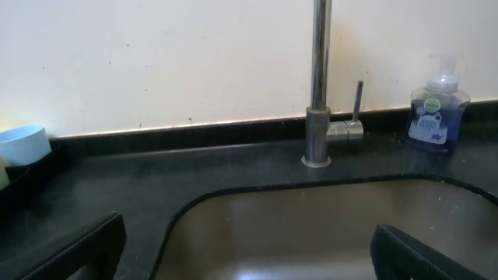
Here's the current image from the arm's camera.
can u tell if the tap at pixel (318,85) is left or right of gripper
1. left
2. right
2
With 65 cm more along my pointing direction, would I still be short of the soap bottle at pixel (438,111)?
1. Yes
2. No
2
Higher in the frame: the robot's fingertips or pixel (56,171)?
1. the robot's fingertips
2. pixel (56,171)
2
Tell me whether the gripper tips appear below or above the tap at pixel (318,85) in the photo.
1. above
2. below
2
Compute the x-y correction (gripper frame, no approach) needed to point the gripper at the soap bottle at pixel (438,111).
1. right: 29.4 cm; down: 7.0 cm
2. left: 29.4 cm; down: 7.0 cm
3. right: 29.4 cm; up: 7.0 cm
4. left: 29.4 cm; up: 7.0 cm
1
